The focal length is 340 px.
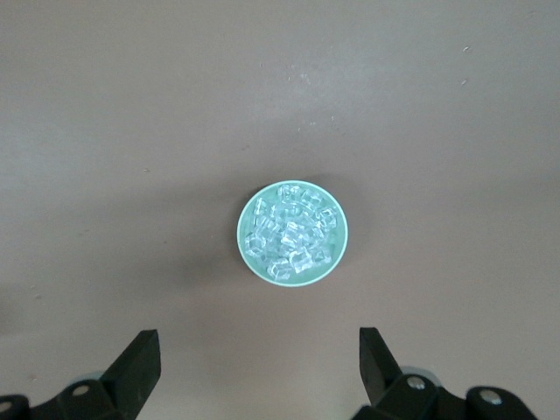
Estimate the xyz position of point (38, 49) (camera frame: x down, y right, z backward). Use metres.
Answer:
(-0.194, -0.293, -0.403)

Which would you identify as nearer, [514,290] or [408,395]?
[408,395]

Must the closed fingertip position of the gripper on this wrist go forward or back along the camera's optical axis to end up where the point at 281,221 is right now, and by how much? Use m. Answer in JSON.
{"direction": "forward", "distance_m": 0.256}

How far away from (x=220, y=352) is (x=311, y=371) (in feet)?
0.463

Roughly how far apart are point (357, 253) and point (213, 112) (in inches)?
10.48

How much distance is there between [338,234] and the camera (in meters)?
0.414

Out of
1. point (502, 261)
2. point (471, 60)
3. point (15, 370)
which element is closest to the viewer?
point (471, 60)

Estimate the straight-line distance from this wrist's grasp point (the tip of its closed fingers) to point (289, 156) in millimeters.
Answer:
302

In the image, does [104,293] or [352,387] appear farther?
[352,387]

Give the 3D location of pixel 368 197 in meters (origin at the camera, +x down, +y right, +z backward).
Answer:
(-0.019, 0.115, -0.449)

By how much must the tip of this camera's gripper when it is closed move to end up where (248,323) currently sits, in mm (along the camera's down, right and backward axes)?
(102, -38, -325)

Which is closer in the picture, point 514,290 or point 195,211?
point 195,211

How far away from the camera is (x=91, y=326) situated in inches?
19.22

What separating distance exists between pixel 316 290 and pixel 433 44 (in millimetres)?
350

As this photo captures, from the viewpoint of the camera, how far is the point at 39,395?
0.515 metres

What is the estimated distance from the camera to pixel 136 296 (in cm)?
47.7

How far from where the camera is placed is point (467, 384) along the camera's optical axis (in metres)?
0.517

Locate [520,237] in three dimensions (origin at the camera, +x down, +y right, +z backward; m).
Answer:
(0.036, 0.329, -0.464)

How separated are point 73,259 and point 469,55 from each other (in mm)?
580

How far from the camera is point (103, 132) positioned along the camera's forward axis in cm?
42.6

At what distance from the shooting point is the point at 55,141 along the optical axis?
1.402ft

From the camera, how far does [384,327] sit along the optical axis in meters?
0.493

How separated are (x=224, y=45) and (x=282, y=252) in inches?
10.30

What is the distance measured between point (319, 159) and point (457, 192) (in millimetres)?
189

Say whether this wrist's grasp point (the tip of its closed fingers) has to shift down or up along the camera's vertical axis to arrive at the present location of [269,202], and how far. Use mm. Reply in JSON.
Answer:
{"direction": "up", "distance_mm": 71}

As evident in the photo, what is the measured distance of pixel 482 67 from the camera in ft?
1.353

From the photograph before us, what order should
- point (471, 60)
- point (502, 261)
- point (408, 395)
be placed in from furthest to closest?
1. point (502, 261)
2. point (471, 60)
3. point (408, 395)
